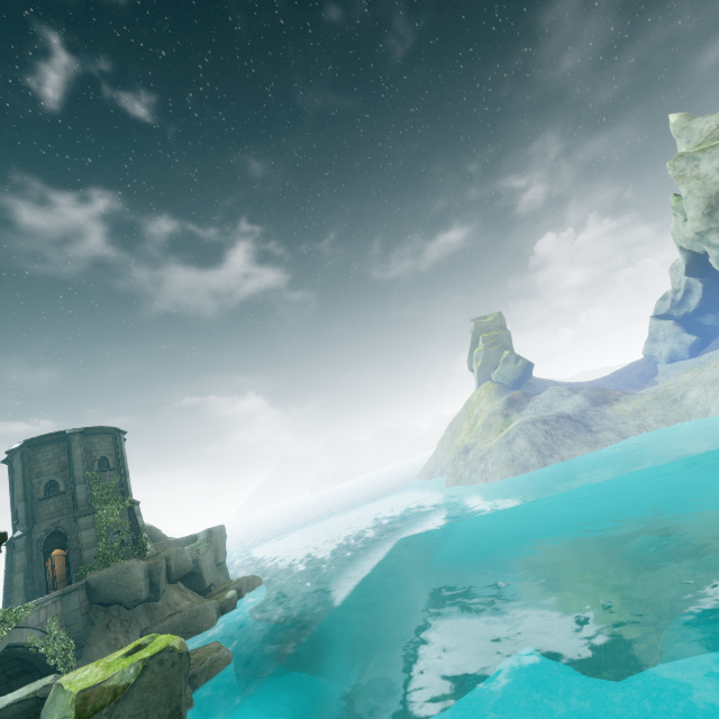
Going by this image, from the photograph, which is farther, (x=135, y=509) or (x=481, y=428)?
(x=481, y=428)

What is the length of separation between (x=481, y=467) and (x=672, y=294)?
4544 cm

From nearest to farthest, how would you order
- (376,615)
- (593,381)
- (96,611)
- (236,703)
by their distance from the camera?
(236,703)
(96,611)
(376,615)
(593,381)

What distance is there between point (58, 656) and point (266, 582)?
55.9 metres

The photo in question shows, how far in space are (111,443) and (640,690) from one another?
31.8 m

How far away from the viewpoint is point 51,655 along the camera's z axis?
666 inches

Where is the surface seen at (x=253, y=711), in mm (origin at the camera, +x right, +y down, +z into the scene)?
(-4162, 13807, 14094)

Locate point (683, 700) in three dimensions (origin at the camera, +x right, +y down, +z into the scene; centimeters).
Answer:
(625, 658, 693)

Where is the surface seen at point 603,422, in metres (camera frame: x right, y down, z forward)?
(25.13, 6.53, 36.97)

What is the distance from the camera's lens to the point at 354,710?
1830 cm

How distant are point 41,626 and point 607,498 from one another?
1390 inches

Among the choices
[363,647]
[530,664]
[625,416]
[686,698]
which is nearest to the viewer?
[686,698]

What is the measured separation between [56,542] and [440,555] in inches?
1122

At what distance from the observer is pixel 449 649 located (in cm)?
2548

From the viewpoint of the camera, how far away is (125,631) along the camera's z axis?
20656mm

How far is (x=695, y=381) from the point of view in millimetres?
33625

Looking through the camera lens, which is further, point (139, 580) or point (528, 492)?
point (528, 492)

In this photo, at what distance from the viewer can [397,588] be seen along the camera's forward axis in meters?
36.2

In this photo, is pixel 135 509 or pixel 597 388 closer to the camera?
pixel 135 509

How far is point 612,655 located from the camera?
19.1 meters

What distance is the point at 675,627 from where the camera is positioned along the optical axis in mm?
13766

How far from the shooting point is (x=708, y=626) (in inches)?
482

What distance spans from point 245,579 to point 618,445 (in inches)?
1343
